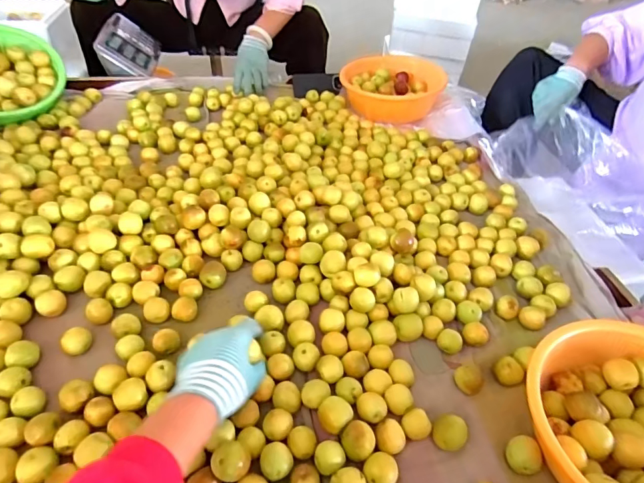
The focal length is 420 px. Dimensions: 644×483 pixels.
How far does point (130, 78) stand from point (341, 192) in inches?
27.35

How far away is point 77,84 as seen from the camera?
1048mm

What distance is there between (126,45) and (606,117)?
4.028 ft

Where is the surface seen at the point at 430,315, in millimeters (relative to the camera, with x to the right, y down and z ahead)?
(164, 111, 638)

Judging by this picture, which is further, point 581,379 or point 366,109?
point 366,109

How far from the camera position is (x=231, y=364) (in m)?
0.467

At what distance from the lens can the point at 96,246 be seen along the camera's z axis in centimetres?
67.5

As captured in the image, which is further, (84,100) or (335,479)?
(84,100)

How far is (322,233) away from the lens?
70.1cm

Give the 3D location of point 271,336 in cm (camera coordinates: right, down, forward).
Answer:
(-7.0, 13.0, 58.1)

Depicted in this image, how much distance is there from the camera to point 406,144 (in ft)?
3.200

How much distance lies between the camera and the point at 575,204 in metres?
0.950

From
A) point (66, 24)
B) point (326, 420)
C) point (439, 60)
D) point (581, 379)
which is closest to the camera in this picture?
point (326, 420)

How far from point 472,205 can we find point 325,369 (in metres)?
0.480

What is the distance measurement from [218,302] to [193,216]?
0.162 meters

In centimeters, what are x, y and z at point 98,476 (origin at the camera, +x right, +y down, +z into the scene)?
(-16.2, 17.0, 30.6)

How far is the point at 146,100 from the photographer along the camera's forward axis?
1.042 m

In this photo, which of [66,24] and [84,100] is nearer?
[84,100]

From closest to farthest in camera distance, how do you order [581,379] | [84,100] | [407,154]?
[581,379] < [407,154] < [84,100]

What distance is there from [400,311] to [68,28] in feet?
4.210

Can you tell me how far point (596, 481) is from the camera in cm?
44.0

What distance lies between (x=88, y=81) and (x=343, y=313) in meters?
0.910

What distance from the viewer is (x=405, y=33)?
5.960 feet
